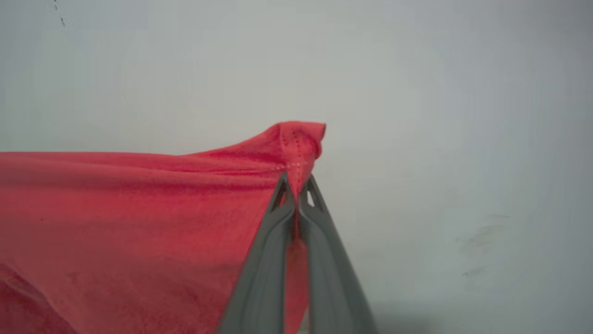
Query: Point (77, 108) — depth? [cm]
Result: 35.9 cm.
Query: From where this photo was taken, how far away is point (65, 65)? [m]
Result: 0.360 m.
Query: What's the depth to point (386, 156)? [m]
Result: 0.444 m.
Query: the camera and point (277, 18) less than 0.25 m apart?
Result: No.
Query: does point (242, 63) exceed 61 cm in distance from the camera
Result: No.
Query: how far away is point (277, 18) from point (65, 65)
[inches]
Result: 14.4 in.
